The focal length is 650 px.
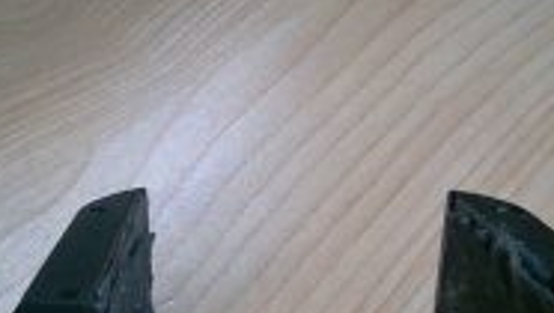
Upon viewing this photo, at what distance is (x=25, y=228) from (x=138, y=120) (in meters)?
0.038

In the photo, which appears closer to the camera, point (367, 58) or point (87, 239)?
point (87, 239)

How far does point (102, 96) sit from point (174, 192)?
2.9cm

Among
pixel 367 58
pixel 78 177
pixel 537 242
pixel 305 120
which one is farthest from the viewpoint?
pixel 367 58

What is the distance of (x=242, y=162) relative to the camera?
159mm

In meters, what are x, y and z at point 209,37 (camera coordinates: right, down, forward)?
(-0.018, -0.031, 0.174)

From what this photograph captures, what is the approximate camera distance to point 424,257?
16.7 centimetres

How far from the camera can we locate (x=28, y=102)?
0.472 feet

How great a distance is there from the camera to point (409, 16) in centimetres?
21.0

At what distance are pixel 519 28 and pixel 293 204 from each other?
0.118 meters

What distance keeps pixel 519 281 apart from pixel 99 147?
0.322 ft

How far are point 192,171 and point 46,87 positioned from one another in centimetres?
3.8

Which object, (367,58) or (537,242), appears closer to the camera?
(537,242)

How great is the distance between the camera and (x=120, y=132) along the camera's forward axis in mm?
150

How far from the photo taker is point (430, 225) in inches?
6.81

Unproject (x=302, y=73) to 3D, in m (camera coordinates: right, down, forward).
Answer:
(0.006, -0.022, 0.181)

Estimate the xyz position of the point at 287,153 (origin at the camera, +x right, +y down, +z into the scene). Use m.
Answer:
(0.002, 0.000, 0.165)

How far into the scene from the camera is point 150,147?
0.494 feet

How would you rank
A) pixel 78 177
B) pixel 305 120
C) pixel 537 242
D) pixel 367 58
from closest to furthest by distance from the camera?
1. pixel 537 242
2. pixel 78 177
3. pixel 305 120
4. pixel 367 58

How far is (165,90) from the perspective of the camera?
0.526ft

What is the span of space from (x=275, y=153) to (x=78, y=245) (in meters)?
0.087

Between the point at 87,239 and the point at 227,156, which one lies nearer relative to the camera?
the point at 87,239

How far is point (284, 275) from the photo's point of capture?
14.8 centimetres
